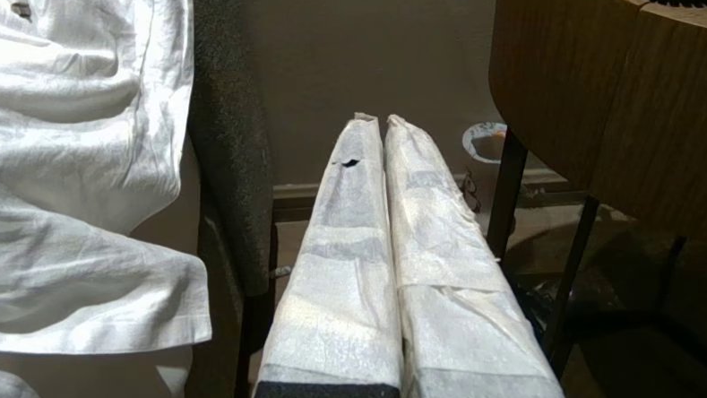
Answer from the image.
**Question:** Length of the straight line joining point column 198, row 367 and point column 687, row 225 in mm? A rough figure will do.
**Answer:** 431 mm

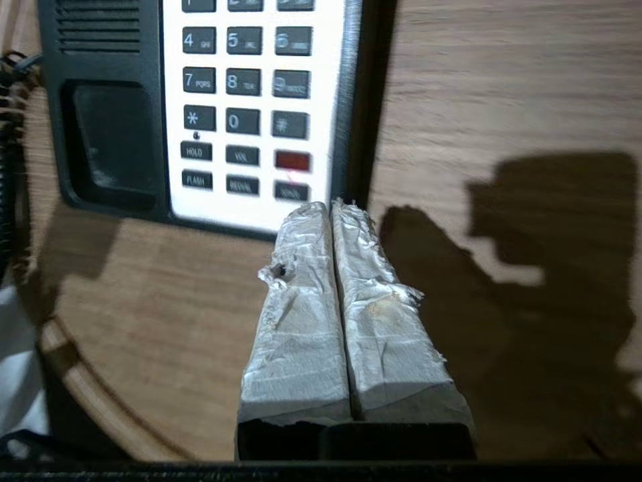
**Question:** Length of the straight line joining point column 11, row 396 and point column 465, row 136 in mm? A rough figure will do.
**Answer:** 748 mm

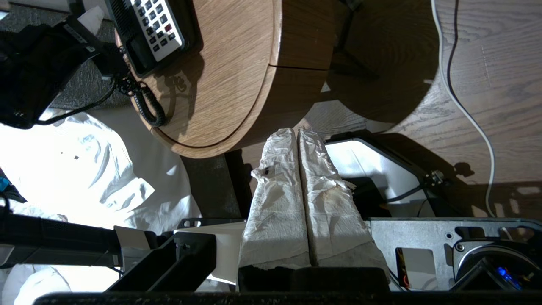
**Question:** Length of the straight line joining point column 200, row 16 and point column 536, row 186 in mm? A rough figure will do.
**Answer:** 904 mm

